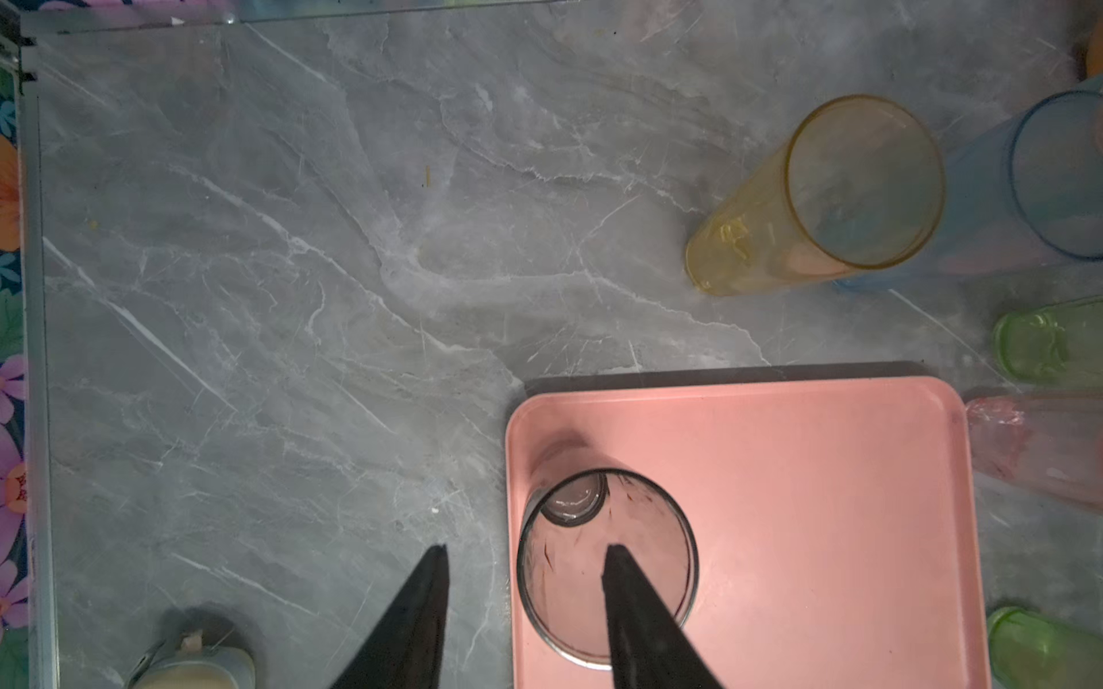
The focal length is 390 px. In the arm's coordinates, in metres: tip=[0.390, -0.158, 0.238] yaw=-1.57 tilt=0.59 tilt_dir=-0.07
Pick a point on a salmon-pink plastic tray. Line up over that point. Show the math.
Salmon-pink plastic tray: at (817, 477)
Where the gripper would land: (522, 446)
Error right in the picture ≈ 0.246 m
Error up in the picture ≈ -0.027 m
Picture right, in the arm's axes = (cos(yaw), sin(yaw)) = (cos(-1.57), sin(-1.57)) = (0.001, -1.000)
Picture up, in the arm's axes = (-sin(yaw), cos(yaw)) = (1.000, 0.001)
Move = error right × picture right + error up × picture up = 0.246 × (0.001, -1.000) + (-0.027) × (1.000, 0.001) = (-0.027, -0.246) m
Target = tip + move = (0.390, -0.158) + (-0.027, -0.246) = (0.363, -0.404) m
Distance to move = √((-0.027)² + (-0.246)²) = 0.247 m
Already lined up (within 0.02 m)? 0.247 ≥ 0.02, so no
